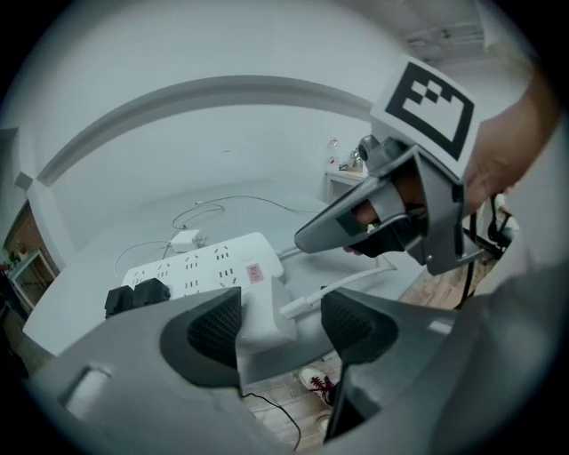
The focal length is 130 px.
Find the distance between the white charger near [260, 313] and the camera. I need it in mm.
91 millimeters
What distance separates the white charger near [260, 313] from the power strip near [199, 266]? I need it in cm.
10.5 centimeters
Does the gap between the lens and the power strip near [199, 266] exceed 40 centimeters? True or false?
false
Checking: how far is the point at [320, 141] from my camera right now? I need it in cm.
105.8 centimeters
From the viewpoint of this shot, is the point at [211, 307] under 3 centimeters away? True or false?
false
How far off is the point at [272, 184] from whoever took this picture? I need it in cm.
74.6 centimeters
